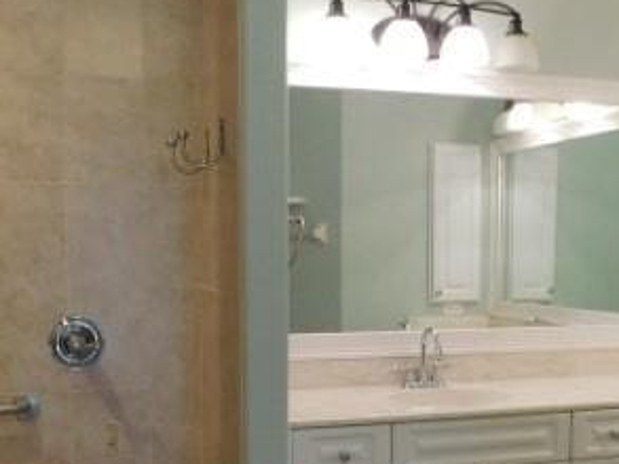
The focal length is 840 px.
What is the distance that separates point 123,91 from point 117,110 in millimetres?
59

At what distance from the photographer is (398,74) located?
288cm

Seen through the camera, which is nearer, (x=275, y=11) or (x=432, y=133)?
(x=275, y=11)

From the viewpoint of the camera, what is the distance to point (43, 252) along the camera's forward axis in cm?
247

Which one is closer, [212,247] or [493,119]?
[212,247]

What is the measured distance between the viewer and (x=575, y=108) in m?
3.11

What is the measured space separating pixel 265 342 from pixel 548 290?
143 centimetres

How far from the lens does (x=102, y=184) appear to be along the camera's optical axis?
2.53 metres

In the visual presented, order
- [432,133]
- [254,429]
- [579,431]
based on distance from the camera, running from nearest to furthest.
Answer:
[254,429] < [579,431] < [432,133]

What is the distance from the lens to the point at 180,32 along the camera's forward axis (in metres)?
2.61

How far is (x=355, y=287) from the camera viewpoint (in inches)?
112

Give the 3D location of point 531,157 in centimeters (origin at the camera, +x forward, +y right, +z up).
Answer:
(305, 80, 27)

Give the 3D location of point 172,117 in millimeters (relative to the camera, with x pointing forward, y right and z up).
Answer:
(2594, -412, 340)

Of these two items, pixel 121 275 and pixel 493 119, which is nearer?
pixel 121 275

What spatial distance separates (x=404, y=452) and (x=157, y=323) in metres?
0.85

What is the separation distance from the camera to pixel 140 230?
100 inches

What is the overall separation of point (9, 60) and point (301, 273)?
42.1 inches

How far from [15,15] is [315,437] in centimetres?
146

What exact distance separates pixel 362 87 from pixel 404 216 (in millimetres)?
454

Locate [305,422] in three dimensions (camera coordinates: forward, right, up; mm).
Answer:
(2252, -11, -526)

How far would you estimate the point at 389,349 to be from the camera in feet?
9.35

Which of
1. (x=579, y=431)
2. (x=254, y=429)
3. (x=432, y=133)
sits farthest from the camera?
(x=432, y=133)

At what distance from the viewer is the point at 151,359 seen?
8.37ft
